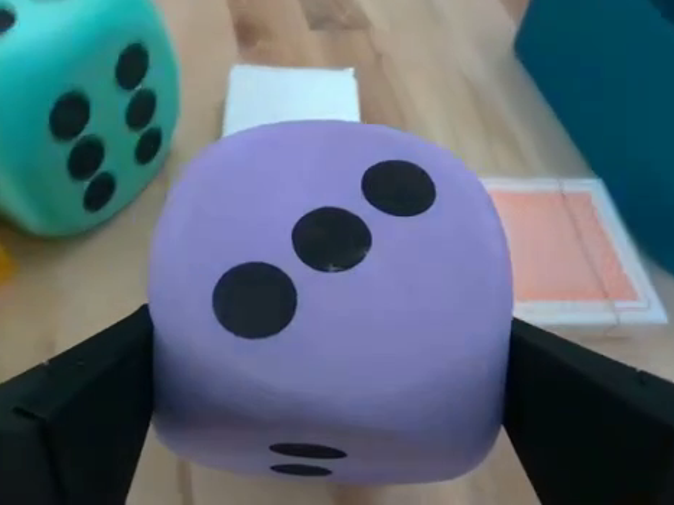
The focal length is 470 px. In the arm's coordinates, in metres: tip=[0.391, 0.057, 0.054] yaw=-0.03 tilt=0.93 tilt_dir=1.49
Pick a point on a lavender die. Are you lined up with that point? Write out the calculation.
Lavender die: pixel (322, 297)
Spot straight below the gripper: (325, 326)
Gap right in the image ≈ -0.004 m
Gap up in the image ≈ -0.005 m (measured in the arm's xy plane; from this camera angle, the point appears above the landing spot)
Image right, in the arm's axes = (cos(yaw), sin(yaw)) = (cos(-0.03), sin(-0.03)) = (1.000, -0.030)
Image up, in the arm's axes = (-sin(yaw), cos(yaw)) = (0.030, 1.000)
Move = gap right × image right + gap up × image up = -0.004 × (1.000, -0.030) + (-0.005) × (0.030, 1.000) = (-0.004, -0.005) m
Goal = tip + move = (0.391, 0.057) + (-0.004, -0.005) = (0.387, 0.052) m
Length of the move = √((-0.004)² + (-0.005)²) = 0.006 m
Lined up (within 0.02 m)? 0.006 < 0.02, so yes
